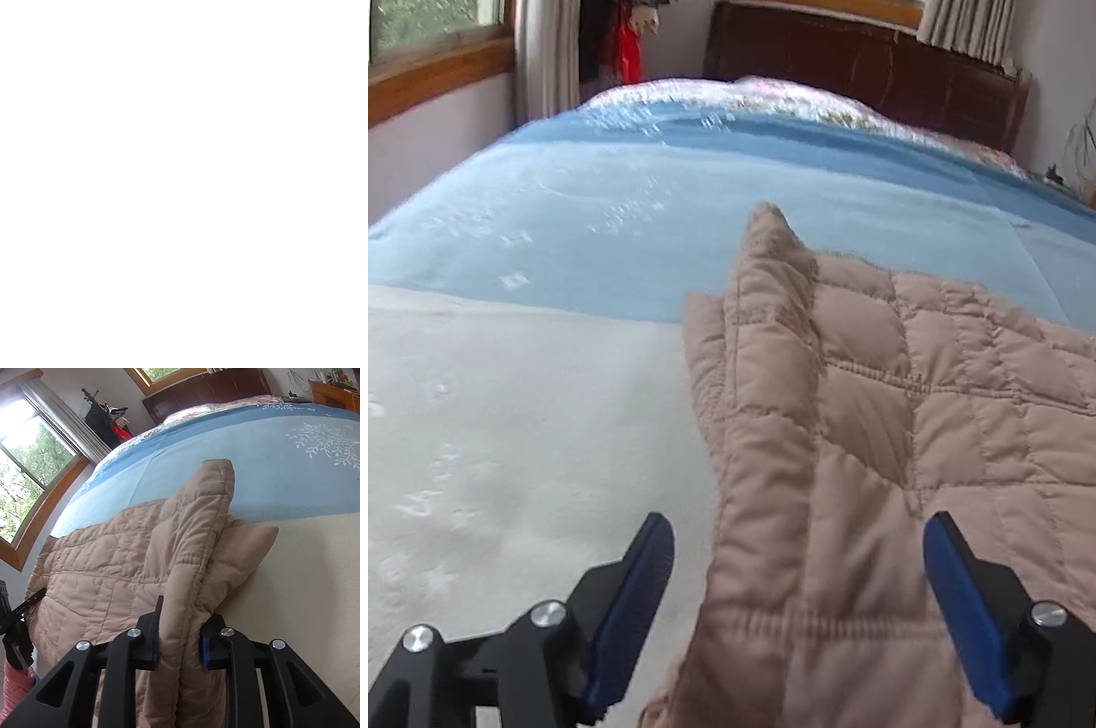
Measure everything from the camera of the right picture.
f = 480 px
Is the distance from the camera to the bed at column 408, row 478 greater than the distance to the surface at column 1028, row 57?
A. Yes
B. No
B
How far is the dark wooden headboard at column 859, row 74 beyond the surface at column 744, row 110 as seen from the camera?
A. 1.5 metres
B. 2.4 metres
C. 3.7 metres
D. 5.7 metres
A
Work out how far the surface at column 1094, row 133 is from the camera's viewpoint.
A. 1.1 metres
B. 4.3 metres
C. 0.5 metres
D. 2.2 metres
D
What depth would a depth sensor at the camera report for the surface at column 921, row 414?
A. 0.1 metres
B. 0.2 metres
B
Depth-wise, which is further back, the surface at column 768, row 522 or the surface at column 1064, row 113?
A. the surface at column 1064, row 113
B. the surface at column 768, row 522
A
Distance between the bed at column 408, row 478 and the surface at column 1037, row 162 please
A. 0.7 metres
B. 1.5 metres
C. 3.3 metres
C
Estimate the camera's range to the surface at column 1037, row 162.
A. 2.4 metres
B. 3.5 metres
A
